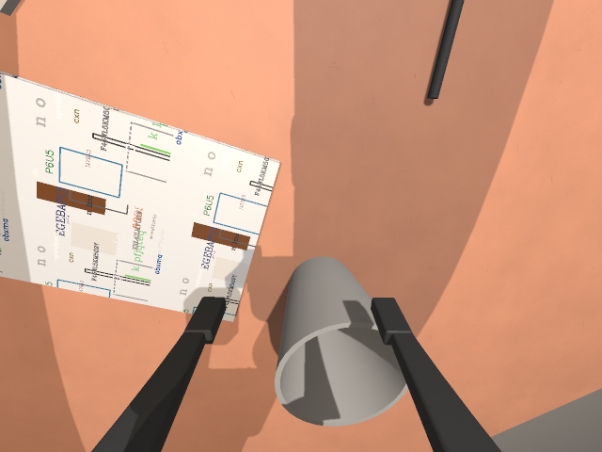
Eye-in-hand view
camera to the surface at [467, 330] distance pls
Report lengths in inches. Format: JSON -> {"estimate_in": 10.3}
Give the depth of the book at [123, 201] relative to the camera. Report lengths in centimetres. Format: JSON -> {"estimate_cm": 17.7}
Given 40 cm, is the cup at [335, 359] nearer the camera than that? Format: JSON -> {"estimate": true}
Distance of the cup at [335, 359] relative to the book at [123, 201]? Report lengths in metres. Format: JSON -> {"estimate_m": 0.184}
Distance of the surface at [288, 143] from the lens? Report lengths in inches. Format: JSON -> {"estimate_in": 7.2}
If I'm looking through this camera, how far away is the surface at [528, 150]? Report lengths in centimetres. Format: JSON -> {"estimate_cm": 20.0}
